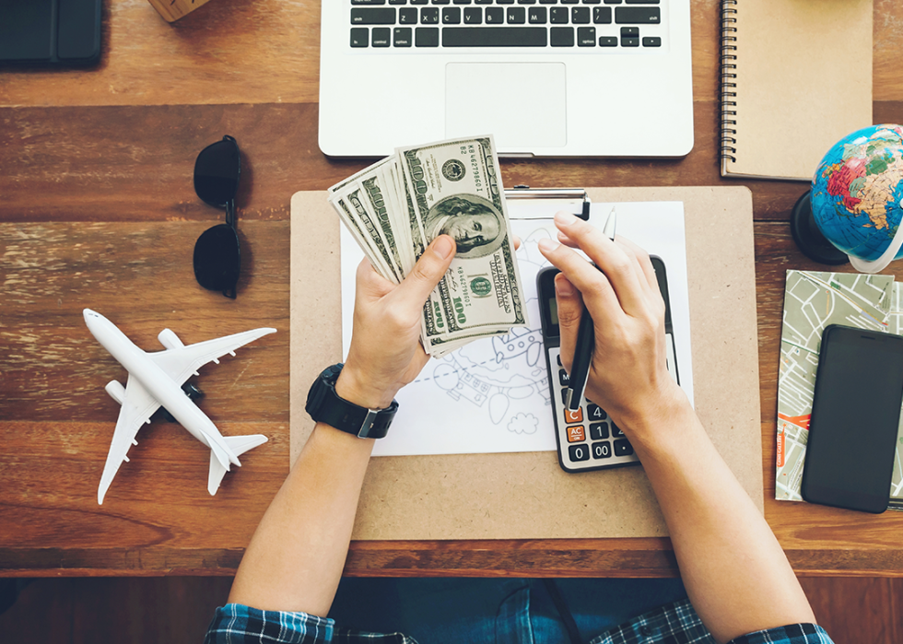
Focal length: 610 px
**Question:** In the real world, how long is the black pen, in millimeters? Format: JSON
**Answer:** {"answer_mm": 154}

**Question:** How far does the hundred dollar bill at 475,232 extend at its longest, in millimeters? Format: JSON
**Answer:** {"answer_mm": 145}

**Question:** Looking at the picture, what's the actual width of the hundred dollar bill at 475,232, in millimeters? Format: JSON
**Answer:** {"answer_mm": 72}

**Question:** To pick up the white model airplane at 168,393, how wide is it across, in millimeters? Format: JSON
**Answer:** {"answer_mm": 201}

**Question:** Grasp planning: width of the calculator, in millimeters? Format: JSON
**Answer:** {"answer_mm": 107}

